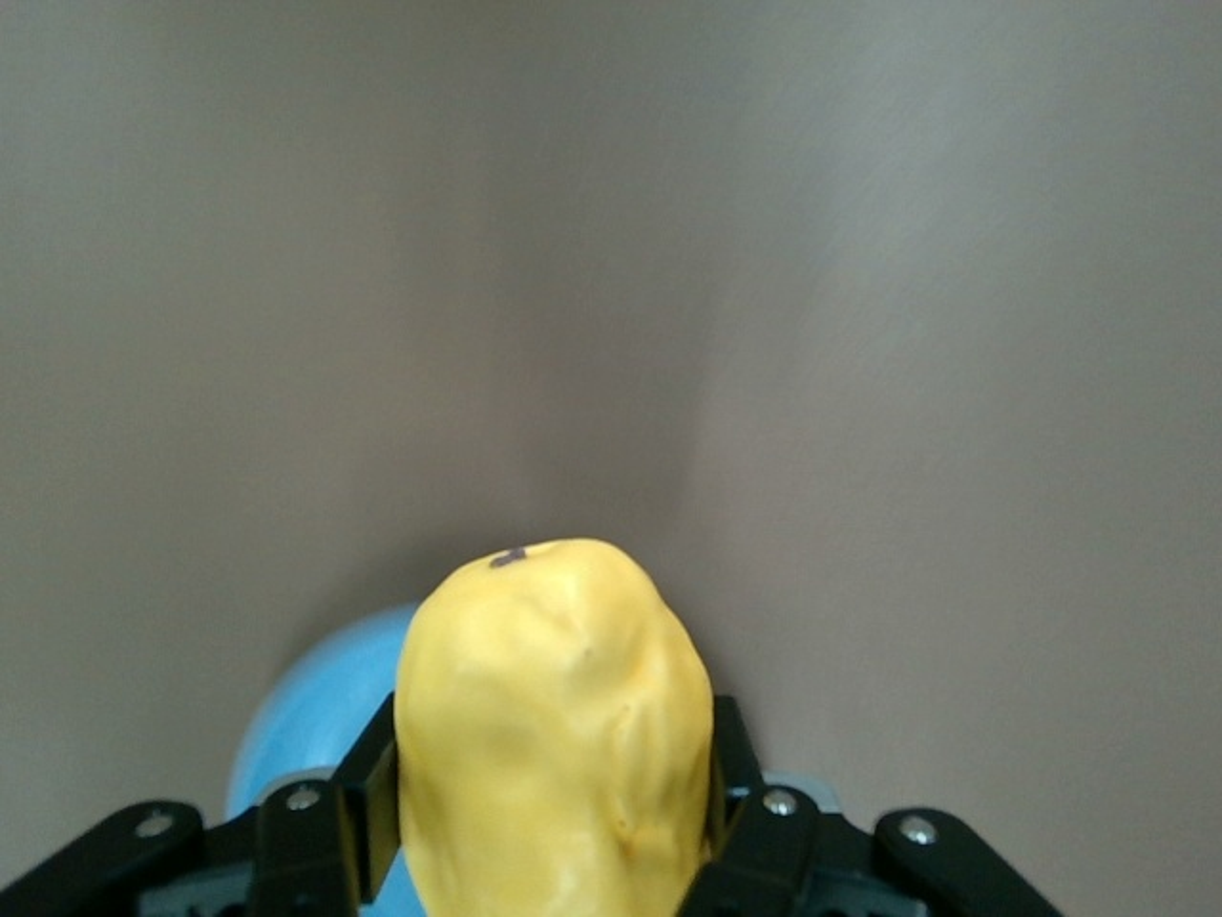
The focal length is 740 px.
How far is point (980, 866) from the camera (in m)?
0.098
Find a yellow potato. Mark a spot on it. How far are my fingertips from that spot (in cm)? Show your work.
Where the fingertips would meet: pixel (567, 730), depth ≈ 16.4 cm
Yellow potato: pixel (552, 746), depth ≈ 11.7 cm
Ahead = object depth − fingertip depth = 11.7 − 16.4 = -4.7 cm
Right of the fingertips ≈ 0.1 cm
Down from the fingertips ≈ -1.5 cm
Distance = √(ahead² + right² + down²) = √((-4.7)² + 0.1² + (-1.5)²) = 4.9 cm
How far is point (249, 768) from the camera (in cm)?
29.3
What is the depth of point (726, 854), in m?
0.100
